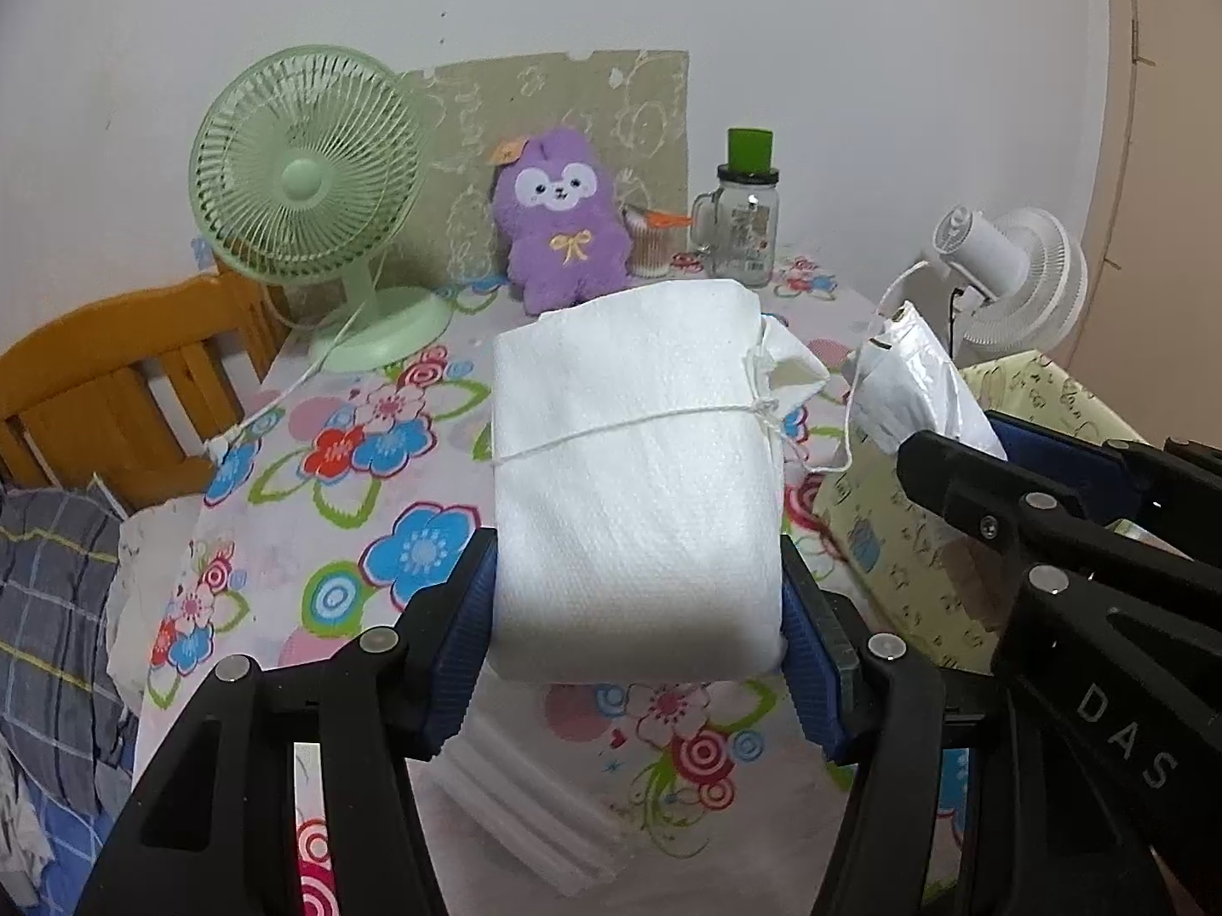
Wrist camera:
Measured side to side, is the white cloth located at 644,406 larger than 2 inches? (Y/N) -> Y
If you measured from the camera, would the green desk fan or the white cloth located at 644,406 be closer? -> That's the white cloth.
